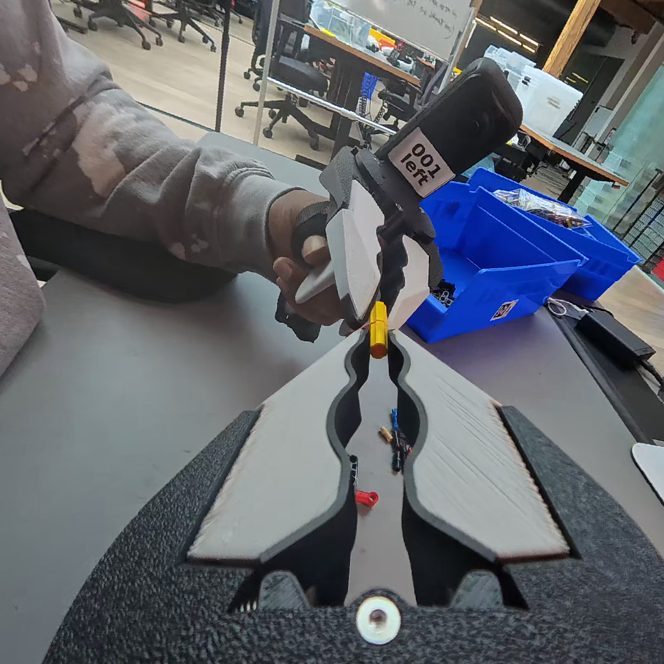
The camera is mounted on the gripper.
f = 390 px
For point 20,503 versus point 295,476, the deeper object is point 20,503.
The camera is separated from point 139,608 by 0.057 meters.
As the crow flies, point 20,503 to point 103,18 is 5.377 meters.
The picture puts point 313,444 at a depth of 0.084 meters.
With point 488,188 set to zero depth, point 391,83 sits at 2.014 meters.
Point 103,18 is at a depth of 4.284 meters.
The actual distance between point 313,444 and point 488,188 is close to 0.820 meters.
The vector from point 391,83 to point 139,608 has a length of 3.246 meters.
